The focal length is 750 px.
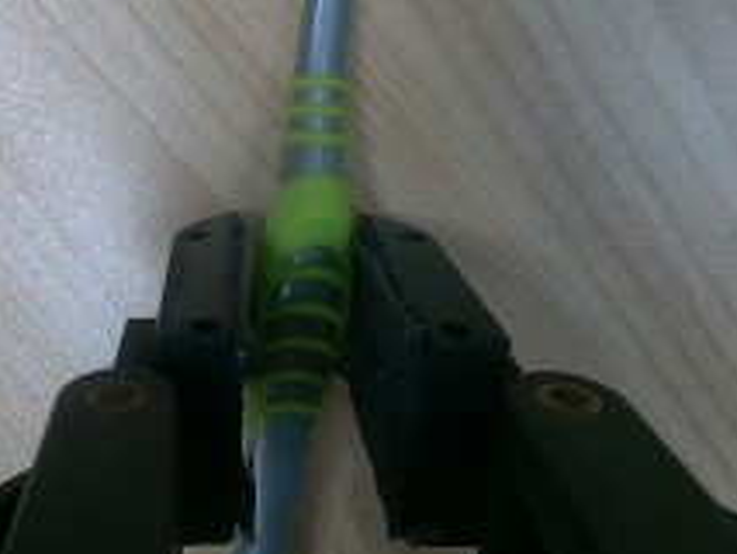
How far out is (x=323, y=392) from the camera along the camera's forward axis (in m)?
0.092

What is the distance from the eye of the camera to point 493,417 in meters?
0.077

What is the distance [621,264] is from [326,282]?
0.050 metres

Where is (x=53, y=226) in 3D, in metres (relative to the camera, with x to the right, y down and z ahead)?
(-0.046, -0.007, 0.103)

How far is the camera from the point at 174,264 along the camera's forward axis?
3.19 inches

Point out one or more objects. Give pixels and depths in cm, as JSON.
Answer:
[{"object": "toothbrush", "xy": [316, 91], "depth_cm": 10.0}]

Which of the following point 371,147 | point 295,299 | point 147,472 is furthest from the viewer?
point 371,147

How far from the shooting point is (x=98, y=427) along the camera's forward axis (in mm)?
64

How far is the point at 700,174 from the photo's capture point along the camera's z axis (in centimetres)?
11.4

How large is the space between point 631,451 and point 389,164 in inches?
2.06

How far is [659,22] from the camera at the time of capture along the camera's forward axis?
10.7 centimetres

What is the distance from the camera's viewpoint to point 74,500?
5.6 cm

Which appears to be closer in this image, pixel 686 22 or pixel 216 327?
pixel 216 327

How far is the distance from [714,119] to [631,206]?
0.61 inches

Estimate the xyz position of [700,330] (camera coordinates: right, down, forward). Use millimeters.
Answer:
(47, 8, 120)

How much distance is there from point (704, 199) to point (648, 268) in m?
0.012

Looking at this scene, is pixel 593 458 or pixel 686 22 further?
pixel 686 22

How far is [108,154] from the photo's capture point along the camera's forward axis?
0.102 meters
